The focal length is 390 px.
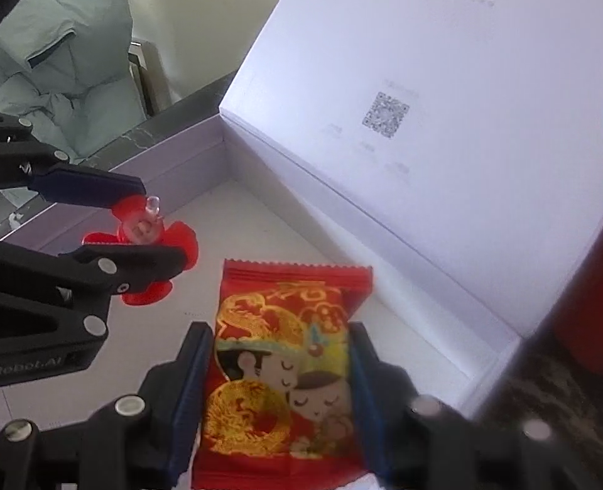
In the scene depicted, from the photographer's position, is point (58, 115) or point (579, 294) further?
point (58, 115)

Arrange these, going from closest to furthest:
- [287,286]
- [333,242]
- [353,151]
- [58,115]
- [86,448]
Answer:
1. [86,448]
2. [287,286]
3. [353,151]
4. [333,242]
5. [58,115]

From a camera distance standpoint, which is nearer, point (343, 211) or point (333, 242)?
point (343, 211)

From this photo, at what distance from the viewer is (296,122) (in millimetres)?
205

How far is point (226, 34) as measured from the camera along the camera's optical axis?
1.805 feet

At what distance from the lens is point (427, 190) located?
0.164 metres

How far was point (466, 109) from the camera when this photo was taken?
6.00 inches

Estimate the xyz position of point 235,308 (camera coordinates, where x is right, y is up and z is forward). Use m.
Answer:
(-0.020, -0.019, 0.115)

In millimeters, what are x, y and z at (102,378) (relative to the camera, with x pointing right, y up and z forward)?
(-109, -76, 186)

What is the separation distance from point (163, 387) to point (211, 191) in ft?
0.670

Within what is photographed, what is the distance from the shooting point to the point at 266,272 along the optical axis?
129 millimetres

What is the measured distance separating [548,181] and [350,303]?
96 millimetres

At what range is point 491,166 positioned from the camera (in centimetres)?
14.7

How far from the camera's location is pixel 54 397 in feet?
0.575

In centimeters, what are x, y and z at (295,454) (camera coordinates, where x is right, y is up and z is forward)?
(-0.1, -5.6, 9.2)

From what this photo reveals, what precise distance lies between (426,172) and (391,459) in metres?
0.127

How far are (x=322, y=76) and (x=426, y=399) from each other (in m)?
0.171

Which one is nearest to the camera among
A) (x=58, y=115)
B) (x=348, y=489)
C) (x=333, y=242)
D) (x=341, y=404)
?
(x=341, y=404)

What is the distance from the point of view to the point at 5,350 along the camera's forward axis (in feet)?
0.229

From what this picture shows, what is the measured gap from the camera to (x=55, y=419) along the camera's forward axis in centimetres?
16.7

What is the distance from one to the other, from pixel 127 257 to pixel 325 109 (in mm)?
125

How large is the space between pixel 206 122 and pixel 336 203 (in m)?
0.107

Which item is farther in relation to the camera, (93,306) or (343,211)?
(343,211)
